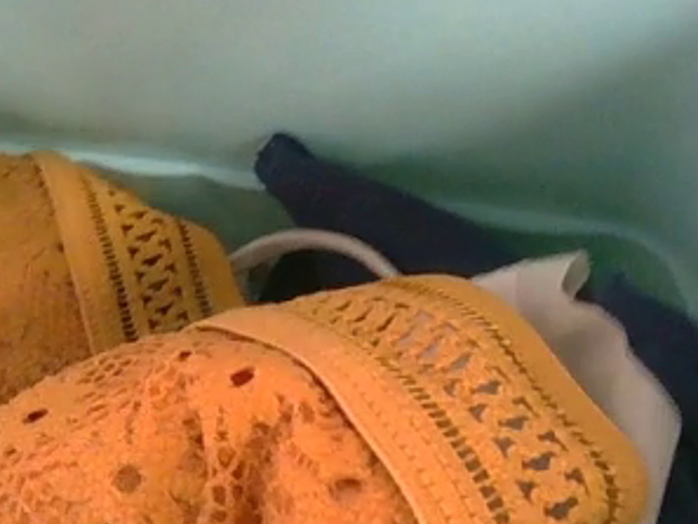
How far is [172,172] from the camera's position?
0.22 metres

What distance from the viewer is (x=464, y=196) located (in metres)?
0.19

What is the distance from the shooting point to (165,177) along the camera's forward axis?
0.22 meters

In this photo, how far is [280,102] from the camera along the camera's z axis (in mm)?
173

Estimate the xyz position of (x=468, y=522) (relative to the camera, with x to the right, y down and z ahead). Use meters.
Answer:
(0.011, 0.025, 0.085)

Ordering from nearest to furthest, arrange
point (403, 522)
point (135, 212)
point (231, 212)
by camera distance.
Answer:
1. point (403, 522)
2. point (135, 212)
3. point (231, 212)

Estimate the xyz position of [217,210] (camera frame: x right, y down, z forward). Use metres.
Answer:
(-0.031, -0.012, 0.213)

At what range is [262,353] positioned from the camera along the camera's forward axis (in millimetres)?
104

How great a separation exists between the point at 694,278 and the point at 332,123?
0.07 m

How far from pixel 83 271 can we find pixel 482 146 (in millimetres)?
77

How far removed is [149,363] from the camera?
0.11 m

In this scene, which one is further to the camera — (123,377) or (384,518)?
(123,377)

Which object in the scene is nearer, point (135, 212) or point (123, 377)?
point (123, 377)

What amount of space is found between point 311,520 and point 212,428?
0.058 ft

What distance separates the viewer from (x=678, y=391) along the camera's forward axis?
0.11 meters

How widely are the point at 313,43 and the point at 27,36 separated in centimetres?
5.9

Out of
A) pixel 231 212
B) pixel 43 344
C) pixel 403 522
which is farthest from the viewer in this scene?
pixel 231 212

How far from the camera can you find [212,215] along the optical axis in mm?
214

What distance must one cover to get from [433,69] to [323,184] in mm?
43

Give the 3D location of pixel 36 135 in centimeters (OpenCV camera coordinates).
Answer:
(-7.7, -3.1, 22.4)

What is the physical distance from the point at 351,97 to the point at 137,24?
3.8 cm

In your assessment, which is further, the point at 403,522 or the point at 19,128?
the point at 19,128

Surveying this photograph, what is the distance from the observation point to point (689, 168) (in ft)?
0.49
